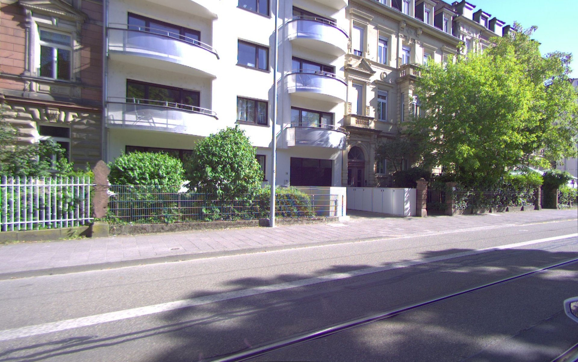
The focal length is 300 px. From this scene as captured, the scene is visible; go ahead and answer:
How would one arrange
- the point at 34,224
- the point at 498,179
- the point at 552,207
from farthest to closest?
the point at 552,207 → the point at 498,179 → the point at 34,224

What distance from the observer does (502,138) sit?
48.1 ft

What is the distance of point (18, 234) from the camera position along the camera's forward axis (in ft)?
22.6

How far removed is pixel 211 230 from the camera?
8.54m

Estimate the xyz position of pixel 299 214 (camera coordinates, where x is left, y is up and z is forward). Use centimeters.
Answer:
(-33, -110, 1110)

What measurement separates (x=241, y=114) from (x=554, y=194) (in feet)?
78.9

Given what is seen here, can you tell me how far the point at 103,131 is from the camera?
12.5 m

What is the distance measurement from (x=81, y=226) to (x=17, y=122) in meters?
6.53

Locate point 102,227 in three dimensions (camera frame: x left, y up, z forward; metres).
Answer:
(4.87, -1.08, 7.65)

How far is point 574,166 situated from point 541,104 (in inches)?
1633

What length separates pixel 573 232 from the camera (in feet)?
33.4

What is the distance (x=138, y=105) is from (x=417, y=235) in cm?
1155

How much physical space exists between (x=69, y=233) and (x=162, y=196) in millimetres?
2357

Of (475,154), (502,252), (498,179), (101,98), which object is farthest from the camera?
(498,179)

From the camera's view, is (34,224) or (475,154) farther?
(475,154)

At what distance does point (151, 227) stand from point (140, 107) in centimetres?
611

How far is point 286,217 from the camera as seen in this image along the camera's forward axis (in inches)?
416

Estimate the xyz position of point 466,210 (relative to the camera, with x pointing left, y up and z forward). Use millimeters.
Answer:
(-9760, -1453, 16481)

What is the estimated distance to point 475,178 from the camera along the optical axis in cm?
1723

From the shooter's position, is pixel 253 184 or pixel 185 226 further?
pixel 253 184

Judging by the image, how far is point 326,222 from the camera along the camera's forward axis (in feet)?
35.1

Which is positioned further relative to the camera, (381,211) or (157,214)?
(381,211)

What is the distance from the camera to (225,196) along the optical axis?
9.60 m
